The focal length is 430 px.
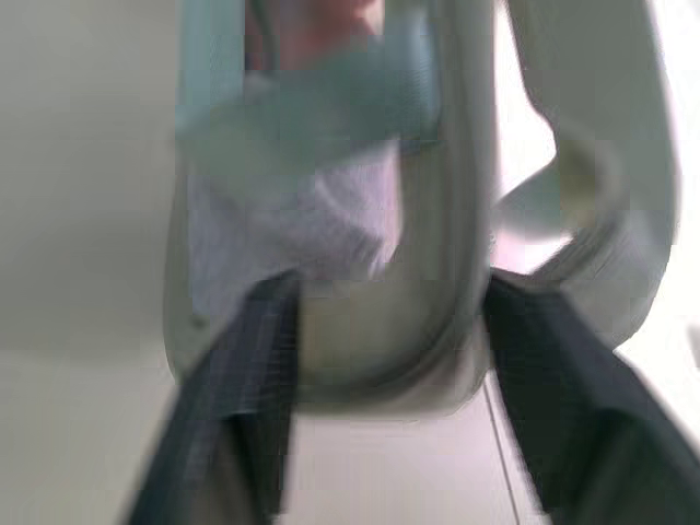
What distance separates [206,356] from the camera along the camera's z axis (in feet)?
0.222

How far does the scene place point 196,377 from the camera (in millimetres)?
65

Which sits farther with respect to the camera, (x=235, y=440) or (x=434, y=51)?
(x=434, y=51)

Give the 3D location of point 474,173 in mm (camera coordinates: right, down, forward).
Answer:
(26, -18, 88)

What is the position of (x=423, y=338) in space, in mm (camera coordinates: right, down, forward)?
(16, 15, 89)

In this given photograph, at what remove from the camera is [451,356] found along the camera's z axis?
0.090m

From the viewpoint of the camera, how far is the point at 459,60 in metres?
0.089

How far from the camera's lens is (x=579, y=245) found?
94 millimetres

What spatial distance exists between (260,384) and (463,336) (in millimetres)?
43

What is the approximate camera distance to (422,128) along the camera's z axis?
89 mm

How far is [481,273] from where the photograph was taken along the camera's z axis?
85 mm

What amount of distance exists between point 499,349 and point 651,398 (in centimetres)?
2.4

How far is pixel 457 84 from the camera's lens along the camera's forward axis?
3.52 inches

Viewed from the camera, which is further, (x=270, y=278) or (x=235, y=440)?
(x=270, y=278)

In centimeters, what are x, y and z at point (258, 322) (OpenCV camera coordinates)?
(-1.5, 1.0, 7.3)

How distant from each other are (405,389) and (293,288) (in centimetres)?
3.3

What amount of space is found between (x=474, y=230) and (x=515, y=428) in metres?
0.038

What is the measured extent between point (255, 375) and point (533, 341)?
45 millimetres

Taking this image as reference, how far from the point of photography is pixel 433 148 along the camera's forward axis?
8.9cm
